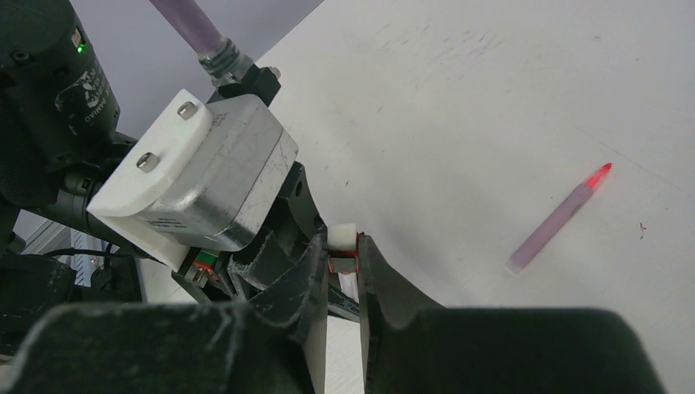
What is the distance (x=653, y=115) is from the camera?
0.857ft

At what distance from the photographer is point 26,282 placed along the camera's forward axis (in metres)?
0.321

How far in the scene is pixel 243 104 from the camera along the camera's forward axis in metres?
0.102

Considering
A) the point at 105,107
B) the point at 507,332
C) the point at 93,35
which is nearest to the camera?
the point at 507,332

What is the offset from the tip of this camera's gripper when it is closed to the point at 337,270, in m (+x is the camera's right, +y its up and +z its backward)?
(-0.003, -0.010, 0.007)

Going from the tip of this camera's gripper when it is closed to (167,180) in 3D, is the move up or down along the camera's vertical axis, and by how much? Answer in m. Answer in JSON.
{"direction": "up", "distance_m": 0.023}

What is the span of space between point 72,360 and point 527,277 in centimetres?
27.3

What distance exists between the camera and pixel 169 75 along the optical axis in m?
0.575

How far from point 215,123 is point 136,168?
0.026 meters

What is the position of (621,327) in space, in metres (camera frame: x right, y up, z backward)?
(0.026, -0.012, -0.034)

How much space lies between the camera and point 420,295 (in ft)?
0.275

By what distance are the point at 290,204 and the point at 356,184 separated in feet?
0.640

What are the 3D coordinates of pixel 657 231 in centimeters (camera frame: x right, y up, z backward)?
(20.4, -2.1, -23.1)

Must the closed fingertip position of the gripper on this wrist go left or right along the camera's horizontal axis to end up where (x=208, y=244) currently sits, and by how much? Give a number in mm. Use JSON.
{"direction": "left", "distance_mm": 40}

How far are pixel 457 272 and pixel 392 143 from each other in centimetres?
14.4

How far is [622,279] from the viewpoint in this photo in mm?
229

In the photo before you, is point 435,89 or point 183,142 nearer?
point 183,142

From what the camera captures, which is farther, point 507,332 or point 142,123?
point 142,123

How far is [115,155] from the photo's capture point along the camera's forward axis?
0.529 ft

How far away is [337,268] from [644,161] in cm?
24.9

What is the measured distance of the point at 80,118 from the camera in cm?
13.8

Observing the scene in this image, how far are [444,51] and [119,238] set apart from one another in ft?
1.128

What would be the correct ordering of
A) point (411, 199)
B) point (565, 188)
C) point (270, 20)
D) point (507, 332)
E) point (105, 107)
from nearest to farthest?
point (507, 332) → point (105, 107) → point (565, 188) → point (411, 199) → point (270, 20)

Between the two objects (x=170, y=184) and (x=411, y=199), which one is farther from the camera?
(x=411, y=199)

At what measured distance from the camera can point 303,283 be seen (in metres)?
0.091

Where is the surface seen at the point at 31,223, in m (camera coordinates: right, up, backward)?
(-0.528, -0.040, -0.585)

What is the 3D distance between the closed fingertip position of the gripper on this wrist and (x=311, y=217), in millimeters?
41
